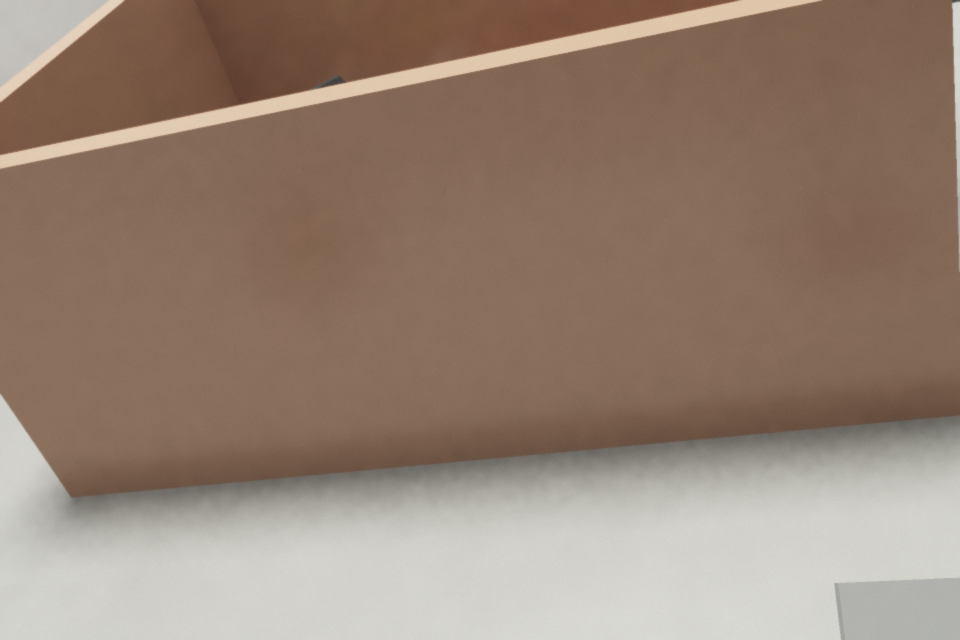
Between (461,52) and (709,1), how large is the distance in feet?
0.494

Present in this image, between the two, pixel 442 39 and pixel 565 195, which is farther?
pixel 442 39

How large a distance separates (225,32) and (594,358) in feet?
1.256

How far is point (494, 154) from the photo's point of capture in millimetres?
360

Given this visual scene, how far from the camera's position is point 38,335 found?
0.447 metres

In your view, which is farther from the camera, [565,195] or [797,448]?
[797,448]

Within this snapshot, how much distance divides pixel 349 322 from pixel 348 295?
13mm

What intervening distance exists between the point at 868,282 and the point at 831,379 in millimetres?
45

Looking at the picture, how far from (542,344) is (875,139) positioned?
0.141m

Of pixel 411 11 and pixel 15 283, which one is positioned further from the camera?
pixel 411 11

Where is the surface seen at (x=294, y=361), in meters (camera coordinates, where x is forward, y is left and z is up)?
(0.432, 0.076, -0.017)

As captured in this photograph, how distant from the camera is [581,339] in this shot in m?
0.402

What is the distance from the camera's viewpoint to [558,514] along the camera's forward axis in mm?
410

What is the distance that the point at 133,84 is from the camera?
57.9 cm

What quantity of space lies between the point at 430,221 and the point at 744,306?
118 mm

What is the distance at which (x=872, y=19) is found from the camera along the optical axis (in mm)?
313

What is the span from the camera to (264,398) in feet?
1.469

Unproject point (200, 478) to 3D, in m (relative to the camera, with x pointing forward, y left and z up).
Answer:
(0.485, 0.129, -0.073)

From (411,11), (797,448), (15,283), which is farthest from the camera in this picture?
(411,11)

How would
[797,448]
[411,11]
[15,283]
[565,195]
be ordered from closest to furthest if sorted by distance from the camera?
[565,195], [797,448], [15,283], [411,11]

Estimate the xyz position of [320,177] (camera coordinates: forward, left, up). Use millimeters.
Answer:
(377, 57, 51)

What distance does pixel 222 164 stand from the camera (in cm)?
38.1

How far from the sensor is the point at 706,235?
0.366 meters
